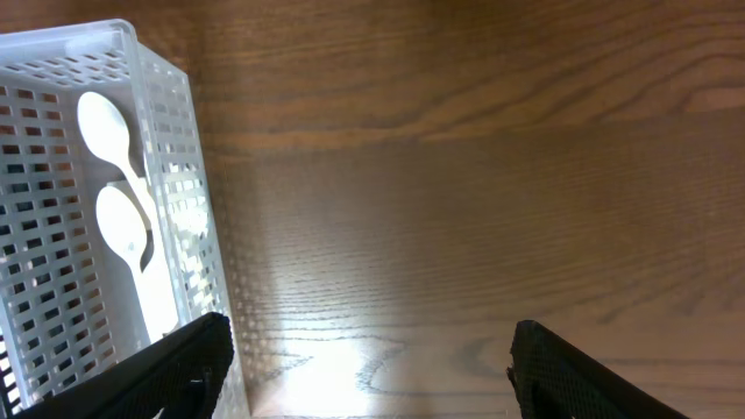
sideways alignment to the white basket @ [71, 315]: Left: 9.2 inches.
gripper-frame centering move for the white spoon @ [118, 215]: Left: 8.2 inches, then down: 2.5 inches.
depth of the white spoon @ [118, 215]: 12.1 inches.
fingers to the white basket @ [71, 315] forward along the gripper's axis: 6.2 inches.
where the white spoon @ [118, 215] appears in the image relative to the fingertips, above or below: Above.
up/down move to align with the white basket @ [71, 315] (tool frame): Down: 5.0 inches.
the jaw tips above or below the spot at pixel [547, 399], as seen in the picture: Above.
